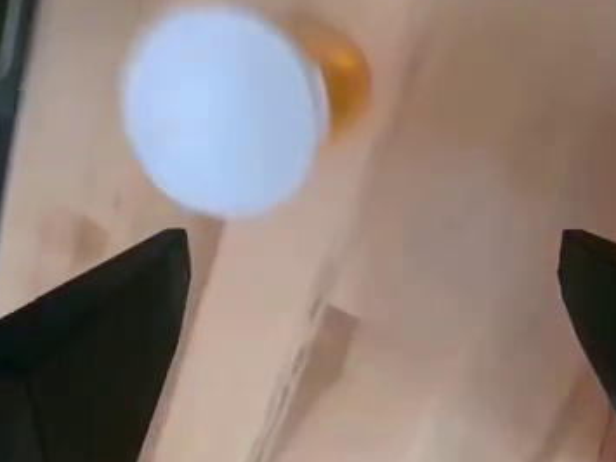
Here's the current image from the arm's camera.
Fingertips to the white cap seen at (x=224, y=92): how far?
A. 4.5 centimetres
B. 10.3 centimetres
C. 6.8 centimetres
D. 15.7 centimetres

A.

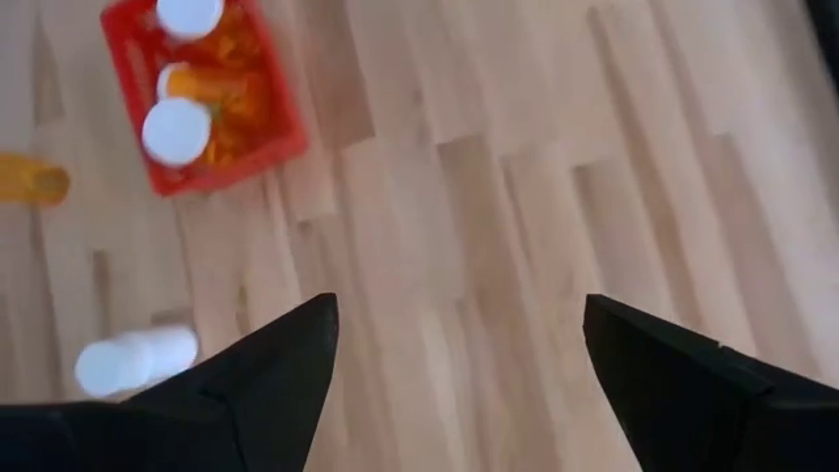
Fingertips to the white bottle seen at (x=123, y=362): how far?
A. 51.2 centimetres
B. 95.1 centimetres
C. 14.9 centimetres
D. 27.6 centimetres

D.

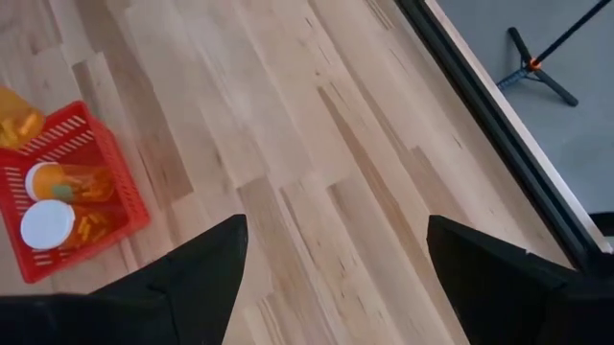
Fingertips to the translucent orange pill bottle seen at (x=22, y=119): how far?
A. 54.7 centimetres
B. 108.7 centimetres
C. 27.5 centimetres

C.

